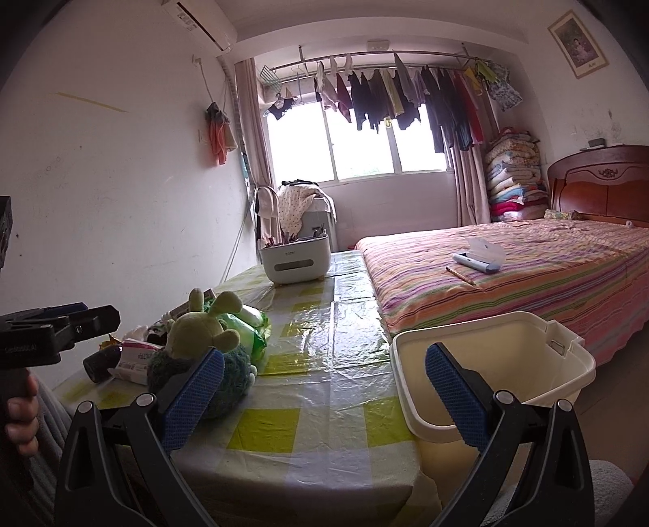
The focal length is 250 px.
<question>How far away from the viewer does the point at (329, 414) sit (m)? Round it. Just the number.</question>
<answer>0.19</answer>
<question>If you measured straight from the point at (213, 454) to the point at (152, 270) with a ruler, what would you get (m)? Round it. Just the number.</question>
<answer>0.88</answer>
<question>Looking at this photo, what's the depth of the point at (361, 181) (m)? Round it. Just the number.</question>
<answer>2.82</answer>
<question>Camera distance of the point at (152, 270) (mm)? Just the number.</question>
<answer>797</answer>
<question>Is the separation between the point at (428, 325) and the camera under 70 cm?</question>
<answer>yes</answer>
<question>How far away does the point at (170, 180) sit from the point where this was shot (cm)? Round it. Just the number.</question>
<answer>92</answer>
